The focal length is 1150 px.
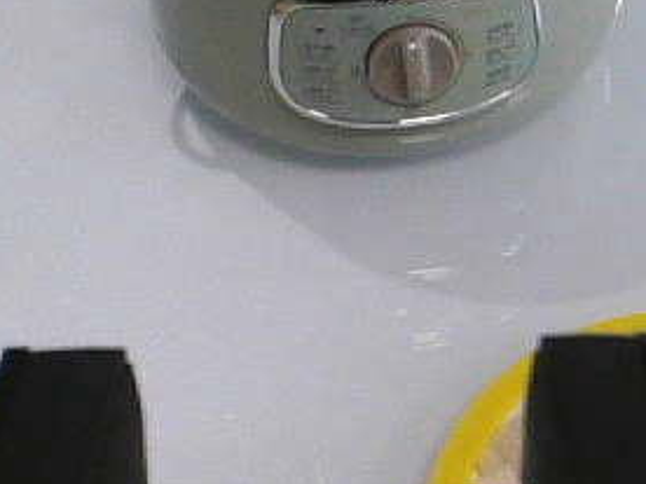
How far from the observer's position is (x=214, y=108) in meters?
0.603

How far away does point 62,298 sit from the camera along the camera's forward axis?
0.529 meters

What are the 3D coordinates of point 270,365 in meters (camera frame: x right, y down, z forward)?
(-0.022, 0.052, 0.499)

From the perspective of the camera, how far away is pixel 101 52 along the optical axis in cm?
63.8

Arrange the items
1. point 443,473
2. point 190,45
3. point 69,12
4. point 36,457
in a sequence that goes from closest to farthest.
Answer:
point 36,457 → point 443,473 → point 190,45 → point 69,12

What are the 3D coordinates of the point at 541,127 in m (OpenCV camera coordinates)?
(0.110, -0.058, 0.579)

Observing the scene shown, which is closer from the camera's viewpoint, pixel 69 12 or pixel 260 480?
pixel 260 480

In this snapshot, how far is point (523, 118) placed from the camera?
543 millimetres

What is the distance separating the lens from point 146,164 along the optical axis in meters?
0.580

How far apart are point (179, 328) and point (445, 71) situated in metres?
0.162

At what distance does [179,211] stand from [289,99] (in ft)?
0.290

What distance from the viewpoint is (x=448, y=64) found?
0.488 meters

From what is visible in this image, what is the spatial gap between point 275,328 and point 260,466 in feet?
0.215

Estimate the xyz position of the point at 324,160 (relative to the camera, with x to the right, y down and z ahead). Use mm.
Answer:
(1, -41, 574)

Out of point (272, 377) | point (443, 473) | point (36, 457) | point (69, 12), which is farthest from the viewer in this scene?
point (69, 12)

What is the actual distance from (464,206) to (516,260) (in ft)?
0.127

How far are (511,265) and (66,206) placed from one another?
0.216 m

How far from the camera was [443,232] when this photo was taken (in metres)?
0.539

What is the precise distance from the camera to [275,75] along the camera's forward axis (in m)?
0.502

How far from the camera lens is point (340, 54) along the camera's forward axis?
1.592 ft

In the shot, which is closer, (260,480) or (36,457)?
(36,457)

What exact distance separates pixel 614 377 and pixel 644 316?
1.304 ft
